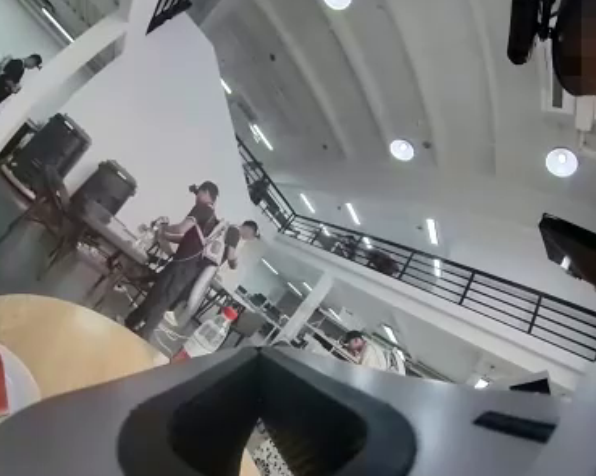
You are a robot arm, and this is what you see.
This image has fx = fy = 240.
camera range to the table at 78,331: 0.32 m
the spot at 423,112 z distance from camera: 4.21 m
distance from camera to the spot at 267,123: 6.24 m
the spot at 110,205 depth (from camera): 2.39 m
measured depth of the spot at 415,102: 4.16 m
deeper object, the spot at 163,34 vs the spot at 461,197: the spot at 461,197
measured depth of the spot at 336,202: 6.96 m
